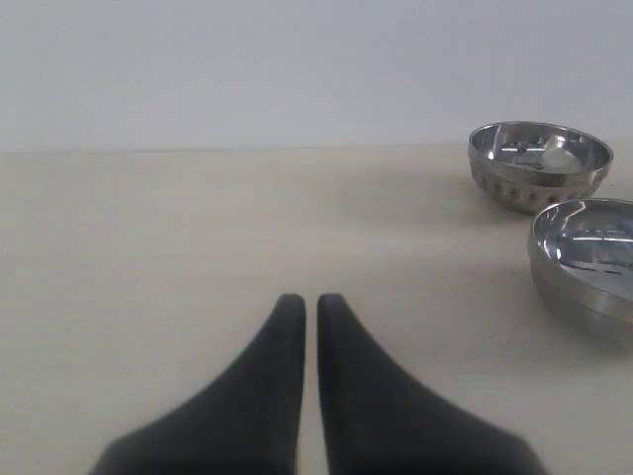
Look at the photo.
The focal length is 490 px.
the plain steel bowl distance from lens: 42.1 centimeters.
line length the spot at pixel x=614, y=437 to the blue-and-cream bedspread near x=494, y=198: Not in view.
depth reading for the spot at pixel x=59, y=130: 68.5 centimeters.
